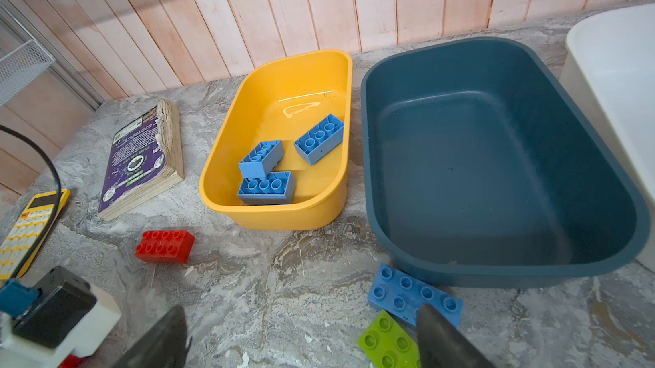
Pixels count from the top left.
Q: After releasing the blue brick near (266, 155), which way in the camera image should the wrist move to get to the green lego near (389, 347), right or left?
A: right
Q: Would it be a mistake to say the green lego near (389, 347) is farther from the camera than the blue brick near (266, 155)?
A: yes
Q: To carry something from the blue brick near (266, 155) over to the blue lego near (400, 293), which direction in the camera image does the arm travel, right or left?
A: right
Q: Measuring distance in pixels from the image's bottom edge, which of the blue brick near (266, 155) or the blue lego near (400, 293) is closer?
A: the blue lego
